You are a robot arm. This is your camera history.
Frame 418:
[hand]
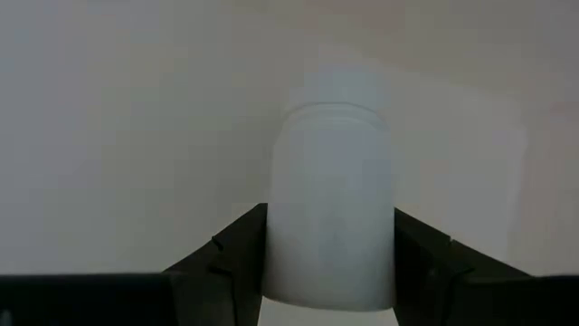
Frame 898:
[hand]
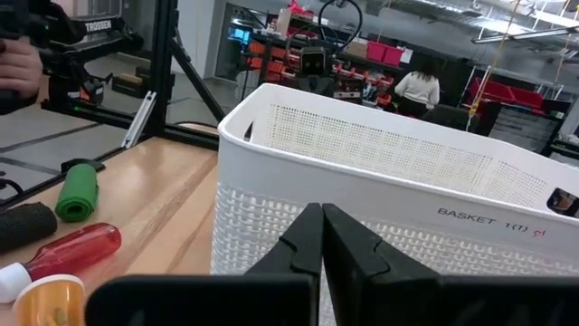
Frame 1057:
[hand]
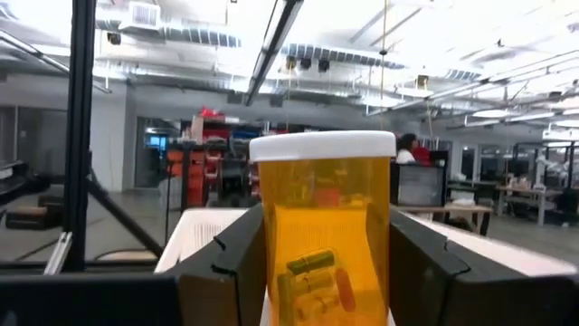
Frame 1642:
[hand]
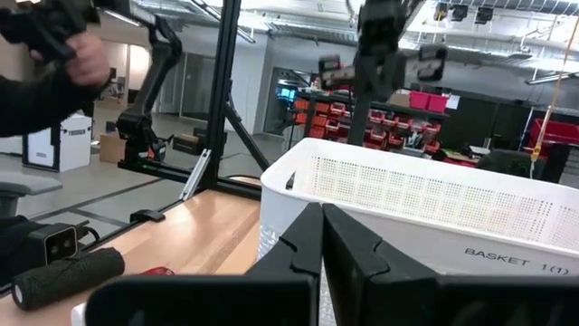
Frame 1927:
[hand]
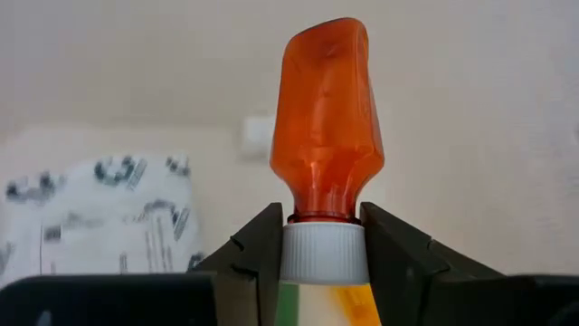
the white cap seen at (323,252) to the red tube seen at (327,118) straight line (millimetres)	43
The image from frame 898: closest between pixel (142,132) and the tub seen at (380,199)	tub seen at (380,199)
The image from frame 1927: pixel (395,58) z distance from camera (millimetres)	371
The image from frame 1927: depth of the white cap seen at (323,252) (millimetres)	84
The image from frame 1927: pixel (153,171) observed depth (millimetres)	207
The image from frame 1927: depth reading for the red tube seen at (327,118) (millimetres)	97
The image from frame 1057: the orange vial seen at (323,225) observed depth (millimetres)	82
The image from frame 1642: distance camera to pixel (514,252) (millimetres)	144
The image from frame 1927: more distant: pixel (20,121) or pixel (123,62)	pixel (123,62)
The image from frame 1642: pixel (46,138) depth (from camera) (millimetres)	2778
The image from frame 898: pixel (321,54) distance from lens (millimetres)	528
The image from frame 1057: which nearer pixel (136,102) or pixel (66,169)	pixel (66,169)
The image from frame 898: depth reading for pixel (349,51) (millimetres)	2025
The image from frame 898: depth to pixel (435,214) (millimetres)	145
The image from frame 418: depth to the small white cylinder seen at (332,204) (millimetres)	80
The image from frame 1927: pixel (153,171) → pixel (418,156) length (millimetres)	265
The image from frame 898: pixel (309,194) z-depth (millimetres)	141
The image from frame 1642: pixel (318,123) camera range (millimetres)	2389
